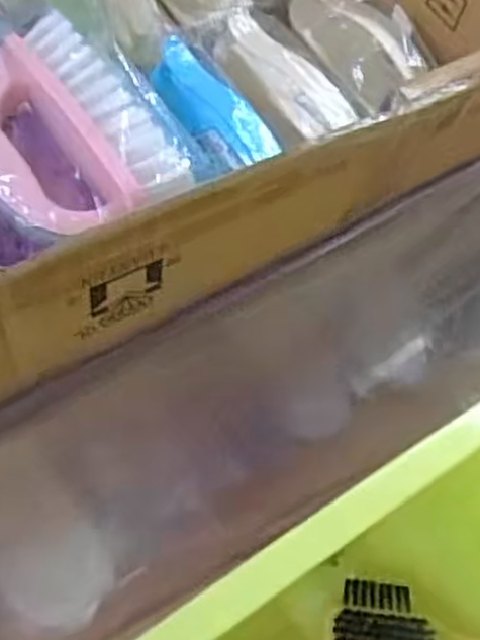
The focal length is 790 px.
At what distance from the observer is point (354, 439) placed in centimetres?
105.5

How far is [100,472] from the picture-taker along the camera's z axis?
0.88m

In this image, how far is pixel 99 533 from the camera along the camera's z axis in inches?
35.16

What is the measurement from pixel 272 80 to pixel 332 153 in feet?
0.45

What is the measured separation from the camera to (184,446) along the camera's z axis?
3.029 feet

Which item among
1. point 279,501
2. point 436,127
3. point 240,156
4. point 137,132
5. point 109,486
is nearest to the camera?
point 137,132

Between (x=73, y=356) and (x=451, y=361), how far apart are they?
0.75 meters

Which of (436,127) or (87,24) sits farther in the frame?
(87,24)

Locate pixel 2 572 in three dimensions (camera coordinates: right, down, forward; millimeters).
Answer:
(-243, 253, 834)

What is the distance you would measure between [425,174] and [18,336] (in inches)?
10.81

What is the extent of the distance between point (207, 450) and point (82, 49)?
1.990 feet

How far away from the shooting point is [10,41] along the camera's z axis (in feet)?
1.38

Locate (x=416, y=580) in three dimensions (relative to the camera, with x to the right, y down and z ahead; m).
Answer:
(0.142, 0.207, 0.686)

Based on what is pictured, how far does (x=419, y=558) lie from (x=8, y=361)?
1.407 ft

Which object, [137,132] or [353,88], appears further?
[353,88]

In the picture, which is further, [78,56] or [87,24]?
[87,24]

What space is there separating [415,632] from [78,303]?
15.83 inches

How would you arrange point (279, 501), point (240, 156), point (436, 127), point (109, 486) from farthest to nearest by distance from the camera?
point (279, 501)
point (109, 486)
point (240, 156)
point (436, 127)

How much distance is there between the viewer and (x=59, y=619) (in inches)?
34.91

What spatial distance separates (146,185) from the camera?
38.6 centimetres

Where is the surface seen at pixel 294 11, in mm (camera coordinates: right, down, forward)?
(41, -228, 561)

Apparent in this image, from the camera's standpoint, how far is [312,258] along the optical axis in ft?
1.67

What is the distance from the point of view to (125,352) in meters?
0.47
